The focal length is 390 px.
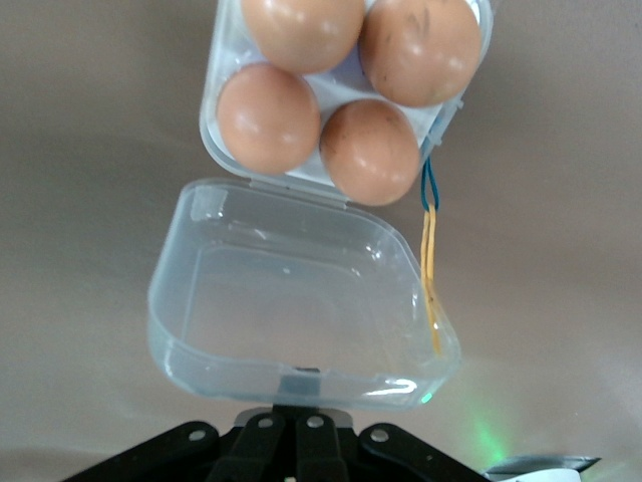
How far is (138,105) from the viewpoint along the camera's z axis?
186mm

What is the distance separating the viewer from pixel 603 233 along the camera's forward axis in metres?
0.28

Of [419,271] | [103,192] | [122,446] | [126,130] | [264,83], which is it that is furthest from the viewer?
[122,446]

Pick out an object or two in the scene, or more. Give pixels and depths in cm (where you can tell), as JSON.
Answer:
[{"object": "box", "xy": [291, 311]}, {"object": "orange-tan egg", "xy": [269, 118], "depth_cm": 14.2}]

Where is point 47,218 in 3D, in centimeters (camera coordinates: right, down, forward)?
(-15.7, -1.5, 21.9)

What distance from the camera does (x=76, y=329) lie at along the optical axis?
280 mm

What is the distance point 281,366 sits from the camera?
0.396 ft

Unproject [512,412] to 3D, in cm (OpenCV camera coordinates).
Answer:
(21.9, 19.5, 45.0)

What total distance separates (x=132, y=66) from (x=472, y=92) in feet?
0.54

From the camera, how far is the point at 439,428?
1.487ft

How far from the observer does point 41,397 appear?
0.32m

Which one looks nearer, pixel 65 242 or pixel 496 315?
pixel 65 242

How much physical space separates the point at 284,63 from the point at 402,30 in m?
0.04

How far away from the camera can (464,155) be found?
0.22 m

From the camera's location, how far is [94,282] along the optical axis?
0.25 m

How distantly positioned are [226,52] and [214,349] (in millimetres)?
178

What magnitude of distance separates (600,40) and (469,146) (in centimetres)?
7.6

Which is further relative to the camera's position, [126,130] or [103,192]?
[103,192]
